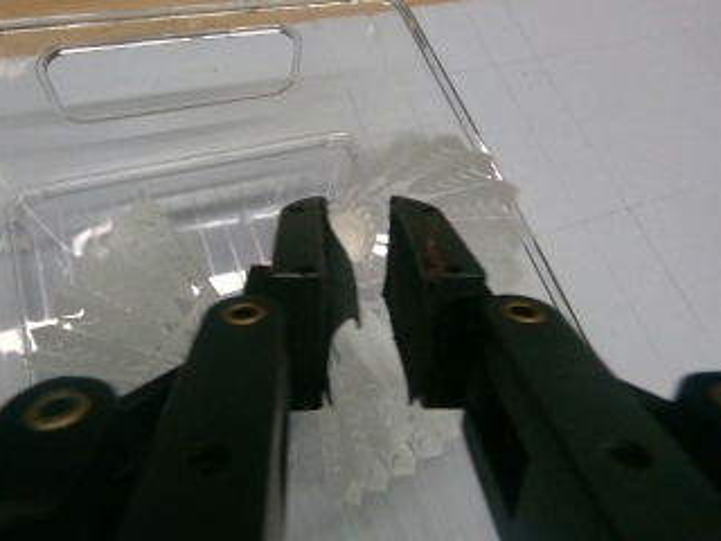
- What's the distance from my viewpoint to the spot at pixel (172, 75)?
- 22.8 centimeters.
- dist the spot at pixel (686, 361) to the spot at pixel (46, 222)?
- 28.5 centimeters.
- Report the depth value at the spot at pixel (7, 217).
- 18.4 centimeters.
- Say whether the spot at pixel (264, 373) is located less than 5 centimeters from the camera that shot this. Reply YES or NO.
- NO.
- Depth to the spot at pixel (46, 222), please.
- 18.7 centimeters.
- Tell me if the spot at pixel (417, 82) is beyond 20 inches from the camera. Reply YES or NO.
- NO.
